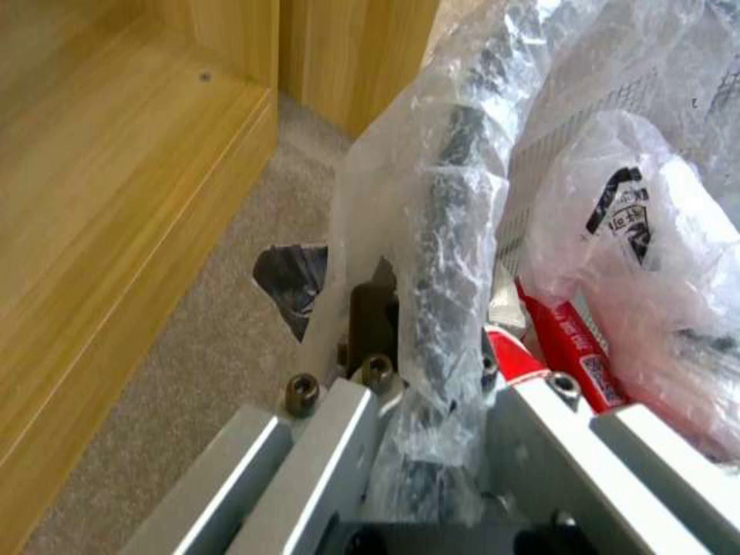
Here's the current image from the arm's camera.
9.6 cm — is the point seen at (571, 348) closer than that to the camera? Reply YES or NO.

NO

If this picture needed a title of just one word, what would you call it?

Packaging

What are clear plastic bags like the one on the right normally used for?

Holding or wrapping items

Assess if pixel (563, 186) is at a larger distance from the camera than pixel (125, 361). Reply YES or NO.

NO

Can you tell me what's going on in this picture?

A gripper with metal fingers is positioned at a long dark object wrapped in clear plastic, with wooden furniture on the left and a plastic bag and red packaging on the right.

